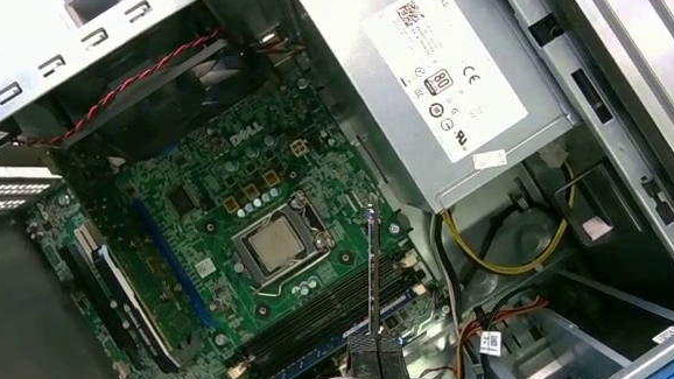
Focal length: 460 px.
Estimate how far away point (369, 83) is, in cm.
21.5
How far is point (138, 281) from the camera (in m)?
0.287
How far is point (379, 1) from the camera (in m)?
0.216
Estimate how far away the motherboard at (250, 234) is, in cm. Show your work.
True span ≈ 24.5 cm
Edges: (77, 304), (374, 186)
Span in the image = √((374 − 77)² + (304 − 186)²) = 320 px
Depth = focal length × true span / span in the image = 460 × 24.5 / 320 = 35.2 cm
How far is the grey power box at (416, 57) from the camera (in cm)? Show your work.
True span ≈ 7.9 cm
Edges: (357, 95), (501, 5)
Span in the image = √((501 − 357)² + (95 − 5)²) = 170 px
Depth = focal length × true span / span in the image = 460 × 7.9 / 170 = 21.4 cm
